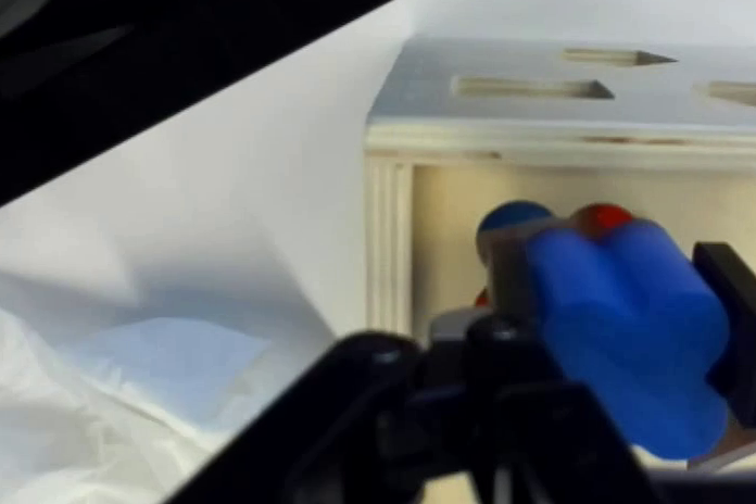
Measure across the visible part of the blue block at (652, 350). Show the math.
Actual size ≈ 5.0 cm
Opposite edges: (558, 229), (720, 437)
Size in pixels = √((720 - 558)² + (437 - 229)²) = 264 px
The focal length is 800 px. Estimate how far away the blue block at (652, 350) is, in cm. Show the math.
Depth = focal length · actual size / size in pixels = 800 · 5.0 / 264 = 15.2 cm
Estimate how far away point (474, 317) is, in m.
0.14
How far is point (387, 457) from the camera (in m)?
0.12
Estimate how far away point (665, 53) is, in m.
0.28
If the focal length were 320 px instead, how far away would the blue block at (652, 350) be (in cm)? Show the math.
Depth = focal length · actual size / size in pixels = 320 · 5.0 / 264 = 6.1 cm
